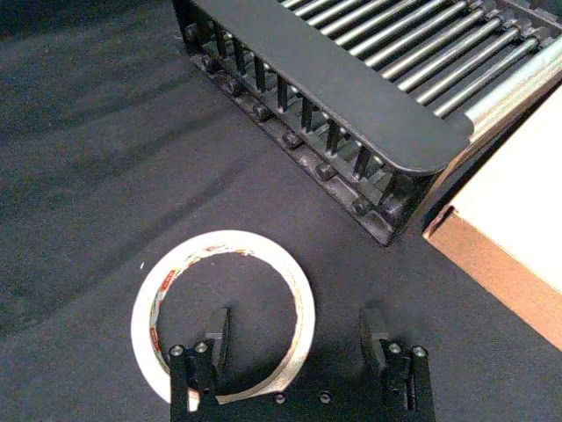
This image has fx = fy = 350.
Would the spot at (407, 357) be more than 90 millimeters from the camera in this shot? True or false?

true

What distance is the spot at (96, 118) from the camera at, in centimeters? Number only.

25.7

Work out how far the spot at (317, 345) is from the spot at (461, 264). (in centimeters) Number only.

9.2

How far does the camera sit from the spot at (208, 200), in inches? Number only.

8.7

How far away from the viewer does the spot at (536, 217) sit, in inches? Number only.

6.6

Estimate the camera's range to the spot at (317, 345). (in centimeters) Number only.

17.7

